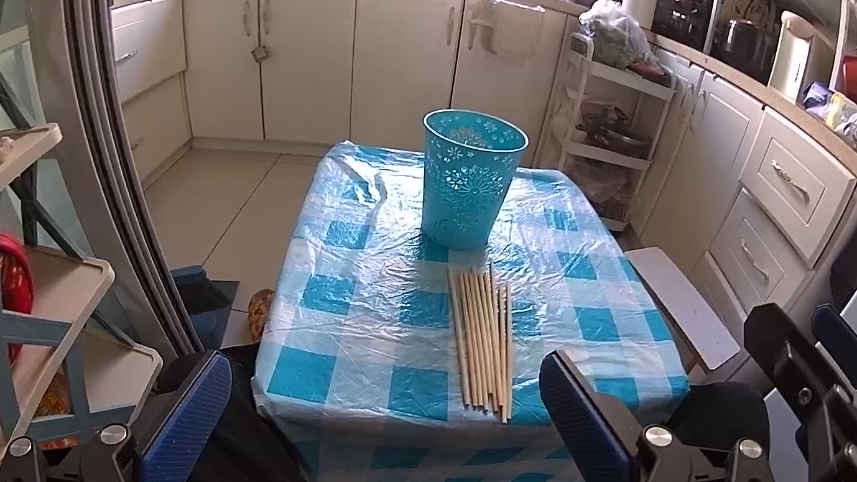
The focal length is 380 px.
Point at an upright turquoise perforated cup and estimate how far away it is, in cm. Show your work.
Pixel: (470, 178)
Opposite edges: (423, 179), (512, 180)
Apparent size = √((512 − 423)² + (180 − 179)²) = 89 px
Real size ≈ 11.2 cm
Depth = focal length × real size / apparent size = 380 × 11.2 / 89 = 47.8 cm
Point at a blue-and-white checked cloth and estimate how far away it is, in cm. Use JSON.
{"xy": [361, 321], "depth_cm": 40.9}
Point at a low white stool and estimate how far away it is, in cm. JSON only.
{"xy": [678, 303], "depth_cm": 68.0}
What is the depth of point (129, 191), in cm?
41.8
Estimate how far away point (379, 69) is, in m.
1.287
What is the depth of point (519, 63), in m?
1.184
